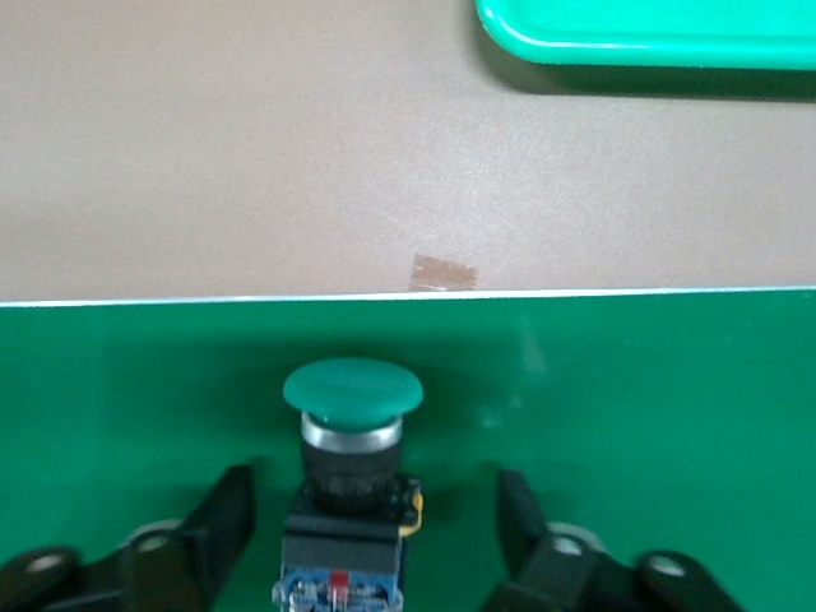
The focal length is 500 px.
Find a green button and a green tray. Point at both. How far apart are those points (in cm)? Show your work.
Green button: at (352, 394), depth ≈ 13.4 cm
Green tray: at (602, 32), depth ≈ 20.2 cm
Offset in the image plane ≈ 16.7 cm
Depth offset = 20.2 - 13.4 = 6.8 cm
Straight-line distance = sqrt(offset in the image plane^2 + depth offset^2) = sqrt(16.7^2 + 6.8^2) = 18.0 cm
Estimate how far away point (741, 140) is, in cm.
21.6
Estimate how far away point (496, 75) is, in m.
0.218
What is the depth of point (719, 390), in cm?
15.3
